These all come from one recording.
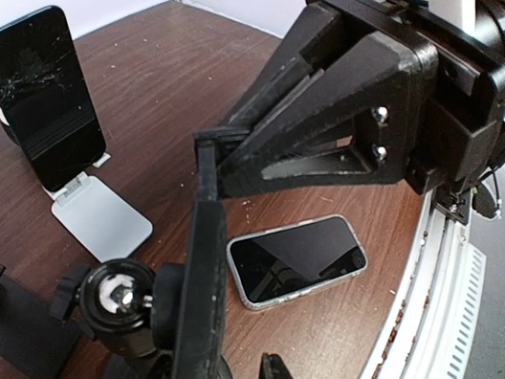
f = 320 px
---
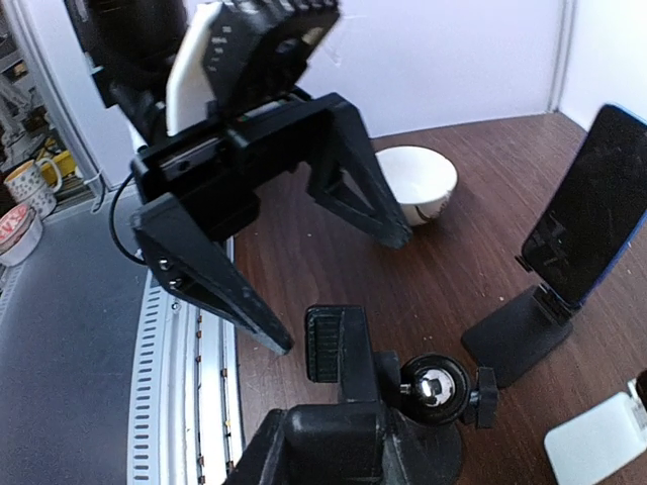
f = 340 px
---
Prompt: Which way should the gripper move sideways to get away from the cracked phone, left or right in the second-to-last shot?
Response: Right

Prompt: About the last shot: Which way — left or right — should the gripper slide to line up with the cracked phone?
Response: Right

